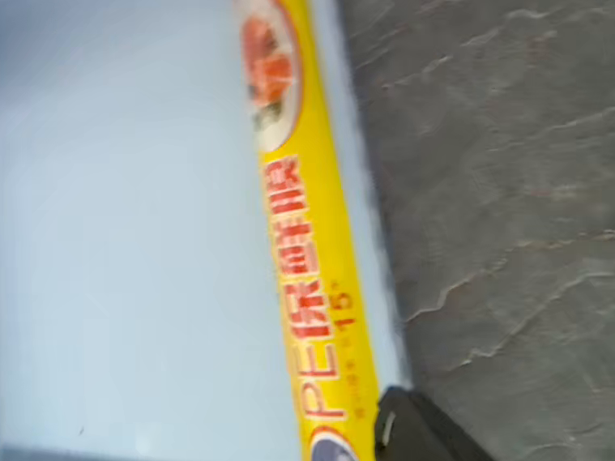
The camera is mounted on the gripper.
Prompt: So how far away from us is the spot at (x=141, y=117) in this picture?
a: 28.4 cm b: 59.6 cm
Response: a

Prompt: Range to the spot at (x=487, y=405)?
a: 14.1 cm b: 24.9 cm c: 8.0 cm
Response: b

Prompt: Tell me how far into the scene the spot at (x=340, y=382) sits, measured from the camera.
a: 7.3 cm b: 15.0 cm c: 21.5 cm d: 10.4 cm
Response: c

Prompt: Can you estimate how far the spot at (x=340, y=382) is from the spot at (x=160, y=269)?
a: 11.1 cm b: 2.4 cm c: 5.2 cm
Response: a

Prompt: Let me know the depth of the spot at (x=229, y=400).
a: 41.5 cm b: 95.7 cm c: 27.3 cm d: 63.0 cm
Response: c

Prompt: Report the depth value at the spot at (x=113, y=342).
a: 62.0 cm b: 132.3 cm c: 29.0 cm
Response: c

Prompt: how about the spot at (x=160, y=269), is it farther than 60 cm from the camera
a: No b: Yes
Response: a

